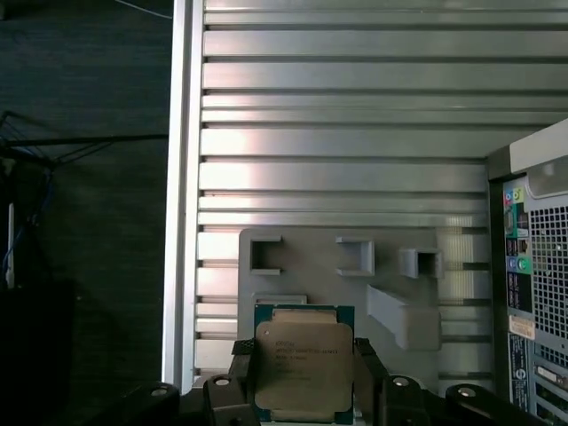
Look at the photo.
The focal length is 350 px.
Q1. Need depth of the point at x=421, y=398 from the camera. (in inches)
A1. Approx. 3.9 in

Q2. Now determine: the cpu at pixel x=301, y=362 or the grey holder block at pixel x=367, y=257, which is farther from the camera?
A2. The grey holder block

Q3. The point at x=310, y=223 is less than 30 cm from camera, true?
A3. No

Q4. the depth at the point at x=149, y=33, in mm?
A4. Approx. 1317 mm

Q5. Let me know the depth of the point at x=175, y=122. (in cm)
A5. Approx. 40.9 cm

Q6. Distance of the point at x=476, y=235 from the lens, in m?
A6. Approx. 0.391 m

